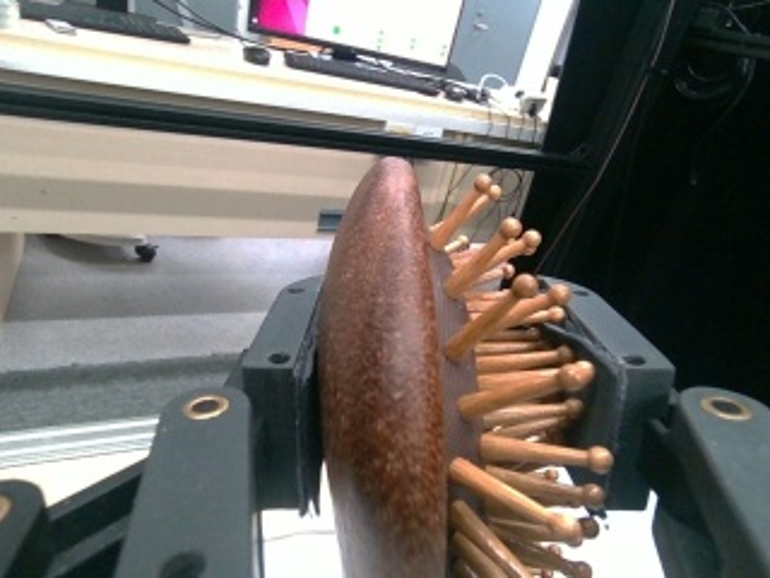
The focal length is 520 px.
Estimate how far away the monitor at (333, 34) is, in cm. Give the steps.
Actual span ≈ 55.4 cm
Endpoints: (268, 34), (453, 34)
Apparent span = 453 − 268 = 185 px
Depth = focal length × actual span / apparent span = 520 × 55.4 / 185 = 155.7 cm
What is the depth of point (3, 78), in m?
0.960
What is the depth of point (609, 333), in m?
0.089
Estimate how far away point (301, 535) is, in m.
0.346
